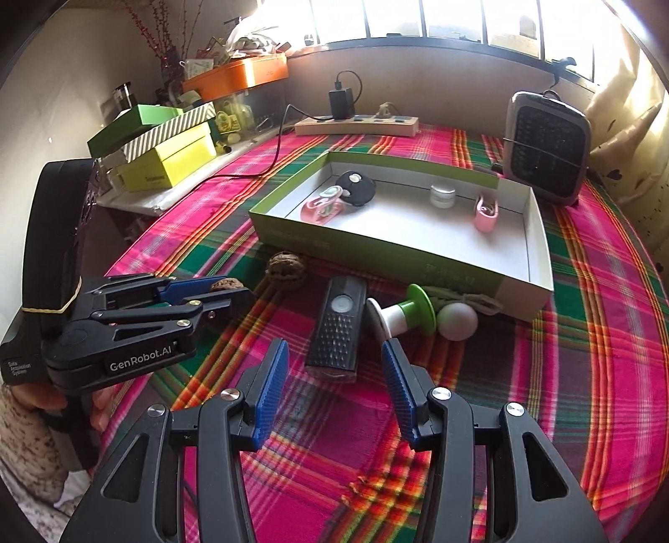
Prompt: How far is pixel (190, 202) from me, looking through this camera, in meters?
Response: 0.341

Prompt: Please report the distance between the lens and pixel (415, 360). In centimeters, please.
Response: 14.2

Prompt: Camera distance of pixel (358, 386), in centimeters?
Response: 13.6

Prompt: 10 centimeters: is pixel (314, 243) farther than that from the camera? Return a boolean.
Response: True

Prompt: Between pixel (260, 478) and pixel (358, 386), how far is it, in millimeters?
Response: 78

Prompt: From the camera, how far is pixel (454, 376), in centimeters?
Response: 13.0

